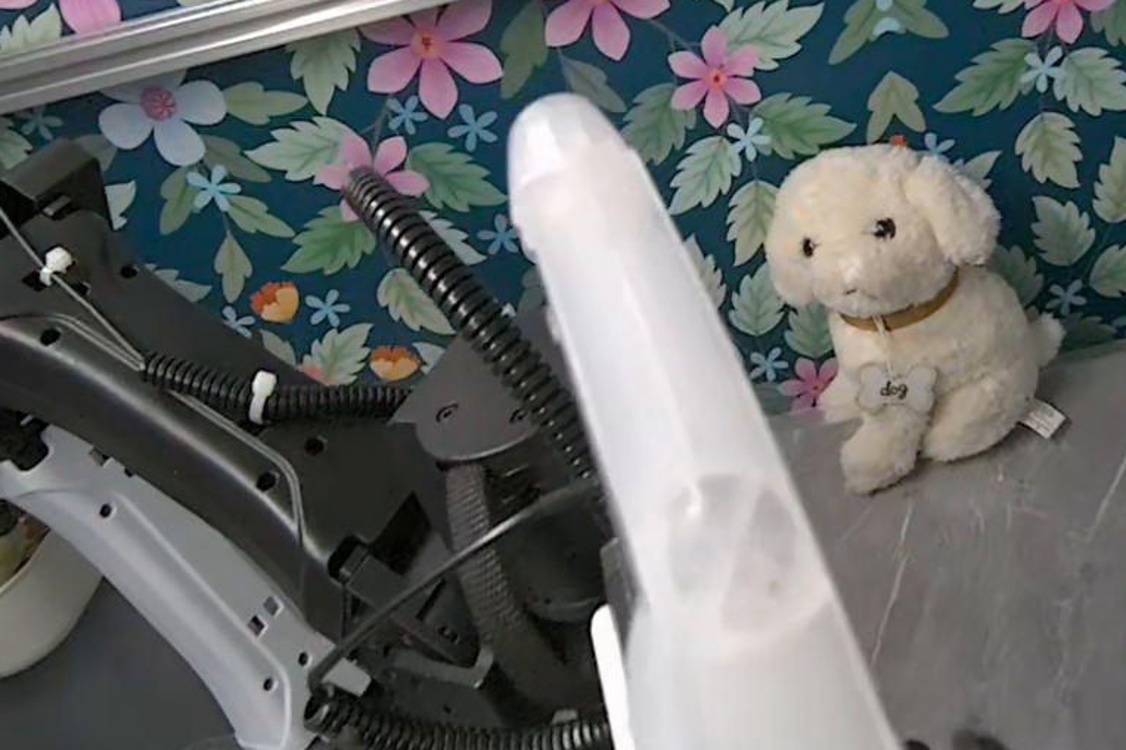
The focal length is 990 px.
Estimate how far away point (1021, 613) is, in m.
0.624
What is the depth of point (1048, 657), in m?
0.597
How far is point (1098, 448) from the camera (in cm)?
70.7
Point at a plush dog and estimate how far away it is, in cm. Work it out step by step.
Pixel: (886, 226)
Edges: (859, 147), (971, 453)
Size in pixels = √((971 − 859)² + (453 − 147)²) = 326 px
Physical size ≈ 21.8 cm
Distance = focal length × physical size ÷ size in pixels = 990 × 21.8 ÷ 326 = 66.2 cm
